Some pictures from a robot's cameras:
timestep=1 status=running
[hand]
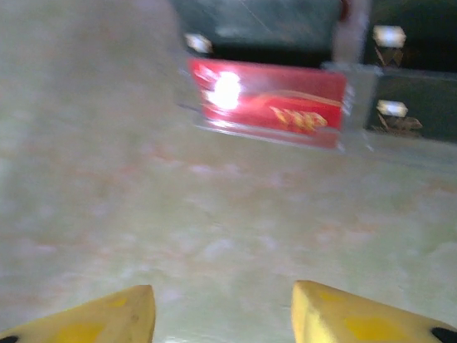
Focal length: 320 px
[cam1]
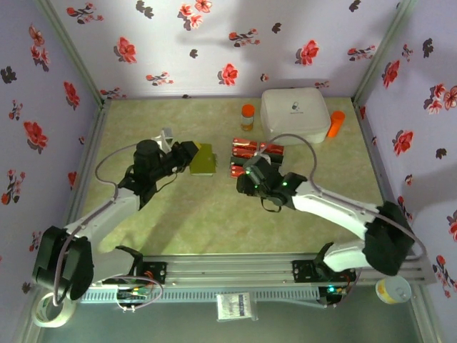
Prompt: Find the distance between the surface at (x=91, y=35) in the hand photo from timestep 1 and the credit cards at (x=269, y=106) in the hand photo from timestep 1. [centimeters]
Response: 18.5 centimeters

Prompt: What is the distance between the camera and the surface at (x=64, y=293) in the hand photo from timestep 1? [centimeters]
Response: 25.1 centimeters

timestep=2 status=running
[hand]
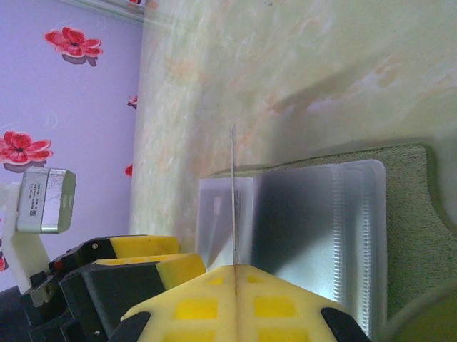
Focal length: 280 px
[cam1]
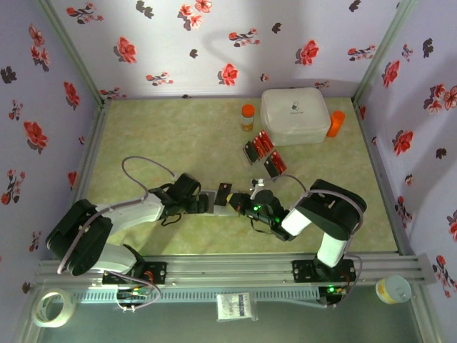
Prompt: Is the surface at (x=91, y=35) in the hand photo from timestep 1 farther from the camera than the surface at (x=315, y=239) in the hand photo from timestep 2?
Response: yes

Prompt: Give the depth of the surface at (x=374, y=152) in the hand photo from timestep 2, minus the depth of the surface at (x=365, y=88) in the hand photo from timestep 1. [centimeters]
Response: -6.3 centimeters

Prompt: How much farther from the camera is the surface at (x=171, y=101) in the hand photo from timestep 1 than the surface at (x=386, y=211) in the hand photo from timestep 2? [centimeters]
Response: 15.2 centimeters

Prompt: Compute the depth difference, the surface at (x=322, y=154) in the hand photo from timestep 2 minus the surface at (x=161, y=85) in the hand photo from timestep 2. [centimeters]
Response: -29.0 centimeters

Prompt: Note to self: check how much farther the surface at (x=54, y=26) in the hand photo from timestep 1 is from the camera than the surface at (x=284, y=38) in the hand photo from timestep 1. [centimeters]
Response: 12.9 centimeters

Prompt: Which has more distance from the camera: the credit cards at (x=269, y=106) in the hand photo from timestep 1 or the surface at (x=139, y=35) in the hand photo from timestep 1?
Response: the surface at (x=139, y=35) in the hand photo from timestep 1

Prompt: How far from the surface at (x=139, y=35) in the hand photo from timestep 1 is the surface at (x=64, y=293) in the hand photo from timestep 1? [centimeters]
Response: 21.5 centimeters

